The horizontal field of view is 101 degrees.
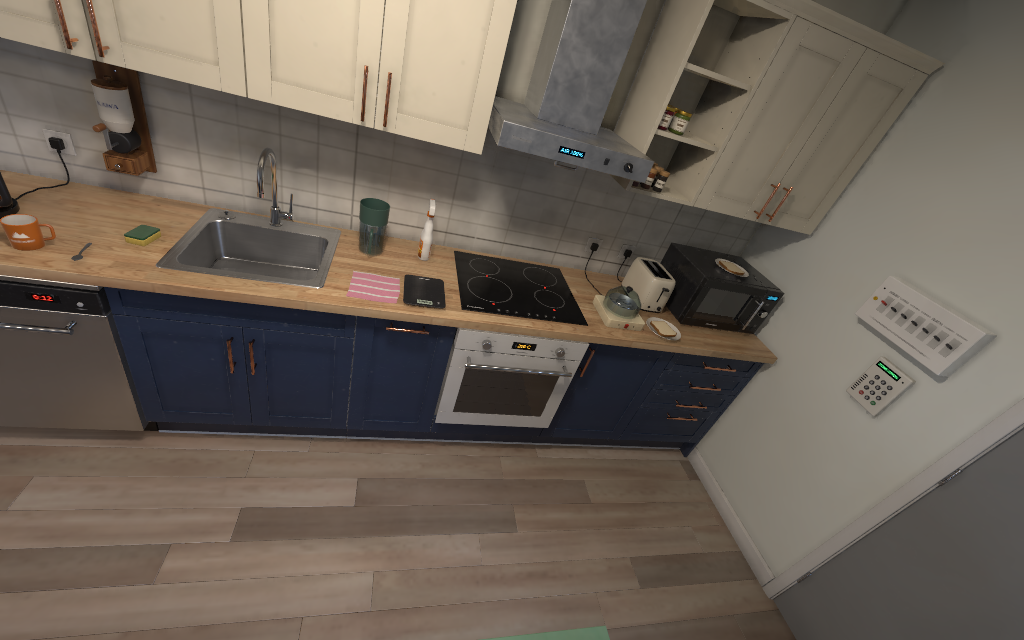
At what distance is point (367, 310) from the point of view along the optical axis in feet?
5.234

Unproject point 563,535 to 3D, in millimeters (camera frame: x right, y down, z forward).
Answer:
(252, 1056, 2068)

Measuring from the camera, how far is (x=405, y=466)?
6.981 ft

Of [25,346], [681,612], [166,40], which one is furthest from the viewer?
[681,612]

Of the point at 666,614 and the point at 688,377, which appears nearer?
the point at 666,614

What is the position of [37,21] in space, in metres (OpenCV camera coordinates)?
(-1.325, -0.834, 1.178)

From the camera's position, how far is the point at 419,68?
1.406m

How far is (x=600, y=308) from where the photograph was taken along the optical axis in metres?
2.036

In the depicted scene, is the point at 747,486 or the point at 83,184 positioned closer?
the point at 83,184

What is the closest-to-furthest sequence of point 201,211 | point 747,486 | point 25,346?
point 25,346
point 201,211
point 747,486

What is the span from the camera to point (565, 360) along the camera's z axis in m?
1.939

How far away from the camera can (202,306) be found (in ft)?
4.995

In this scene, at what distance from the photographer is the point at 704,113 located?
1870 millimetres

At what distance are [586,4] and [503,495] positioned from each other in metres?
2.111

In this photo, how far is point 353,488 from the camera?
1964mm

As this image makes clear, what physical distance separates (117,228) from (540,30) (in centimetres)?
177.2

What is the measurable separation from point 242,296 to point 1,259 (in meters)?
0.655

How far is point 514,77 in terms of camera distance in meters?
1.758

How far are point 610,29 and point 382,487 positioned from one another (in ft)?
6.960

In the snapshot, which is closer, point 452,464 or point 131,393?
point 131,393

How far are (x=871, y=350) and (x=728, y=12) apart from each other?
5.039 ft

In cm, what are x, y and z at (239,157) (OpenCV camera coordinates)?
(-113.9, -67.9, 176.3)

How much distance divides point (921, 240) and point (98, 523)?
337.3 cm
